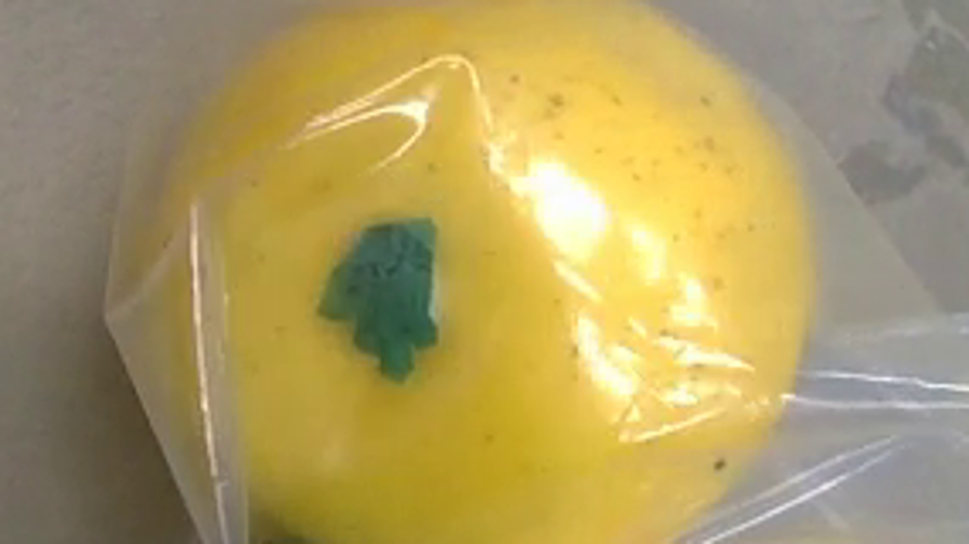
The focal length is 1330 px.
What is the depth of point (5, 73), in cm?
18.0
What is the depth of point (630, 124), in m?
0.15
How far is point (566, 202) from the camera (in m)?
0.15
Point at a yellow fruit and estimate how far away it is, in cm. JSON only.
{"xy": [504, 239], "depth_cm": 14.9}
